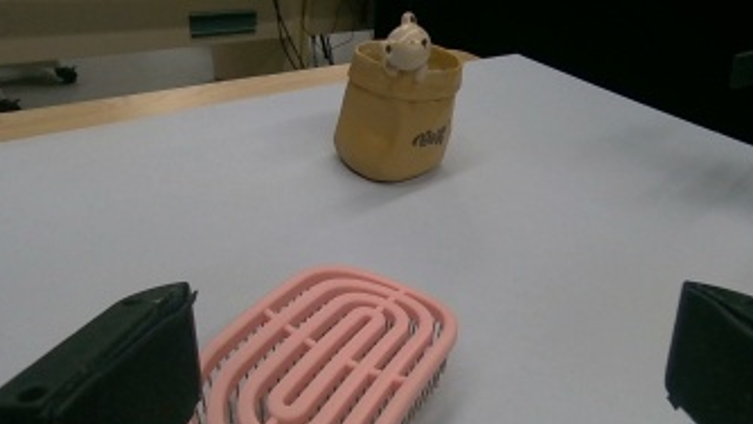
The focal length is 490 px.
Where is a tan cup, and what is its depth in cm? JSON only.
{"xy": [393, 129], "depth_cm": 32.1}
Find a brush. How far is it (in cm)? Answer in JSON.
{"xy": [323, 366], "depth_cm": 18.0}
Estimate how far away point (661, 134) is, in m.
0.508
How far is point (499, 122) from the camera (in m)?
0.468
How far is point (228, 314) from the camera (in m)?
0.230
